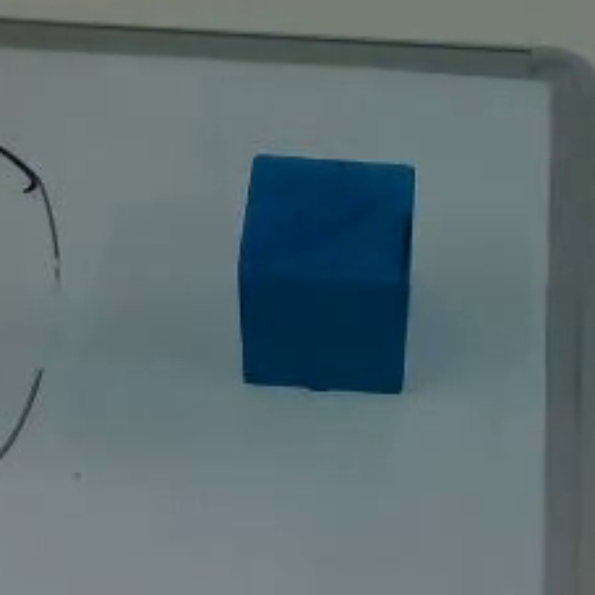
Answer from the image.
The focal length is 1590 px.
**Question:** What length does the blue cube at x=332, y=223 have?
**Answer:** 0.068 m

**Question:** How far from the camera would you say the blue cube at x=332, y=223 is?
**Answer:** 0.455 m

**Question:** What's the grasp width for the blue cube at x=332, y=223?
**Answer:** 0.047 m

